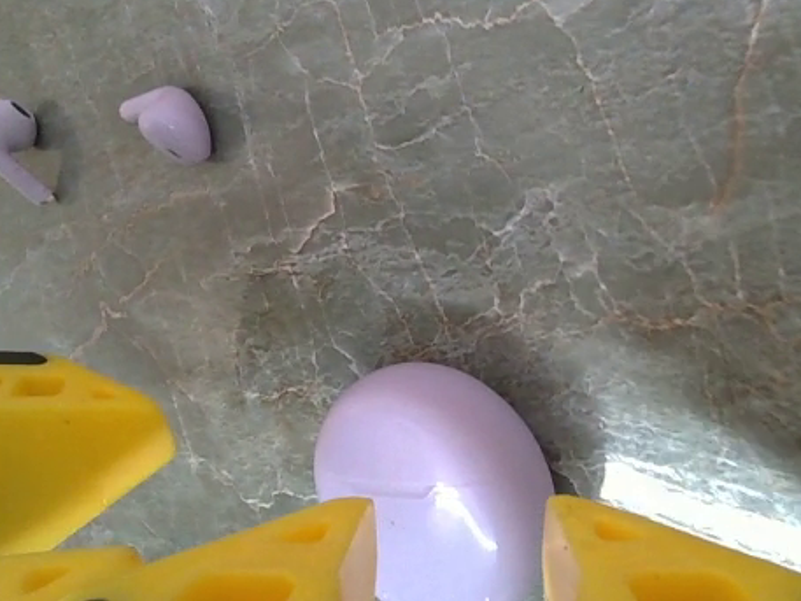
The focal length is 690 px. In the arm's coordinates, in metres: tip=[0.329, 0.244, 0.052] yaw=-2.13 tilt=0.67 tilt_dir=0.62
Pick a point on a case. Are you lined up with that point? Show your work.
Case: at (425, 468)
Spot straight below the gripper: (559, 448)
Gap right in the image ≈ -0.017 m
Gap up in the image ≈ -0.003 m
Image right, in the arm's axes = (cos(yaw), sin(yaw)) = (cos(-2.13), sin(-2.13)) = (-0.531, -0.848)
Image up, in the arm's axes = (-sin(yaw), cos(yaw)) = (0.848, -0.531)
Move = gap right * image right + gap up * image up = -0.017 * (-0.531, -0.848) + (-0.003) * (0.848, -0.531) = (0.006, 0.016) m
Goal = tip + move = (0.329, 0.244) + (0.006, 0.016) = (0.335, 0.260) m
Length of the move = sqrt(0.006^2 + 0.016^2) = 0.017 m
Lined up (within 0.02 m)? 0.017 < 0.02, so yes
